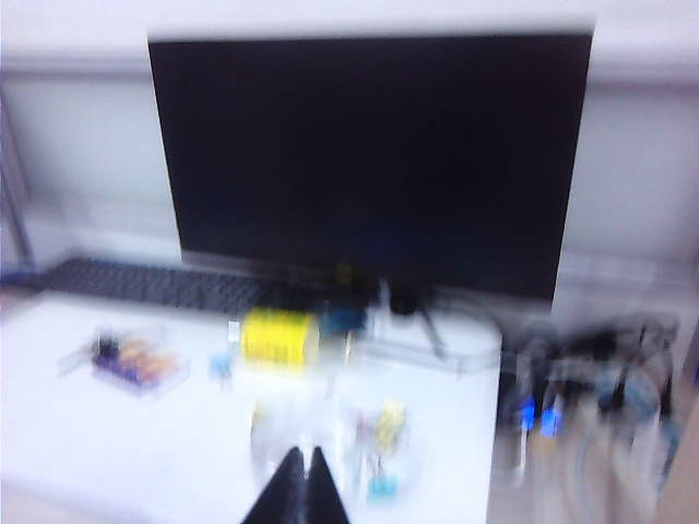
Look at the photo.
How much farther from the viewer is the spot at pixel (33,247) than the spot at pixel (328,223)?
A: 26 inches B: 106 inches C: 52 inches D: 13 inches
Answer: D
What's the z-distance of the spot at pixel (316,162) from the camera?
A: 18 inches B: 36 inches C: 25 inches D: 51 inches
Answer: C
What's the distance to the spot at pixel (91,61) from the camera position?
A: 52 inches B: 32 inches C: 87 inches
Answer: B
What's the distance from my viewpoint to the spot at pixel (381,206)?
A: 44 inches B: 79 inches C: 25 inches
Answer: C
How much is the distance from the spot at pixel (91,61) to the spot at pixel (381,206)?
A: 90 inches B: 11 inches C: 44 inches D: 22 inches
Answer: D
If I'm looking through this camera, how far away is the spot at pixel (662,81)?
A: 15 inches B: 6 inches C: 23 inches D: 9 inches
Answer: C
